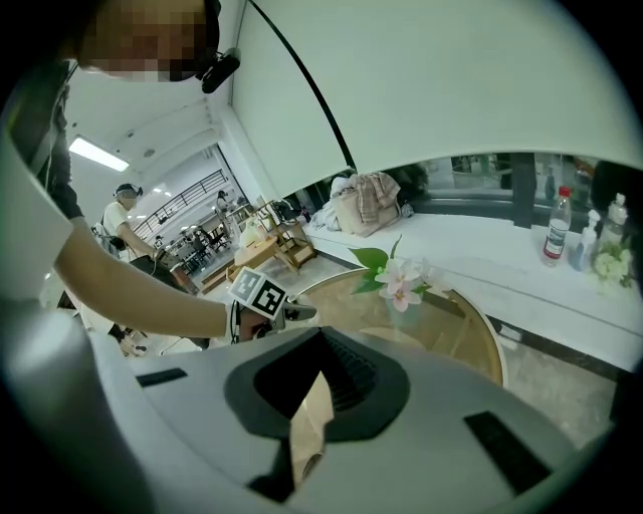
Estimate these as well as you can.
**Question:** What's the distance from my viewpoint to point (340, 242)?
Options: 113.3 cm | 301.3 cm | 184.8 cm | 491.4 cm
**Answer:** 113.3 cm

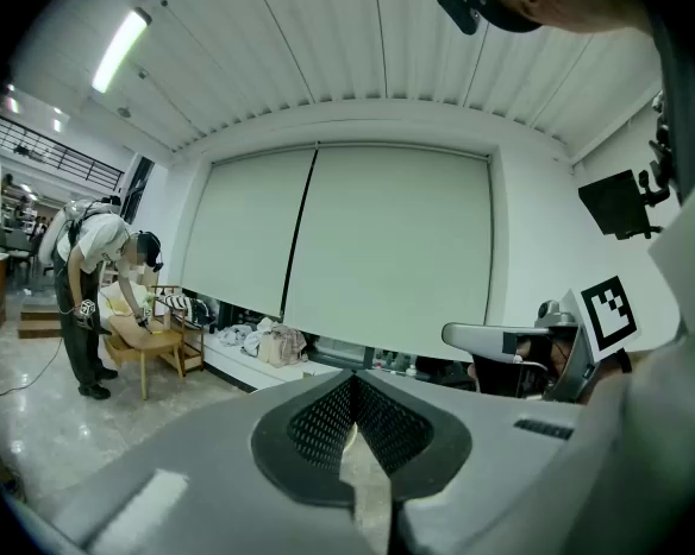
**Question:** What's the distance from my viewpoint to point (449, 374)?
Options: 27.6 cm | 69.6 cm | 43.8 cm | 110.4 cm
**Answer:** 110.4 cm

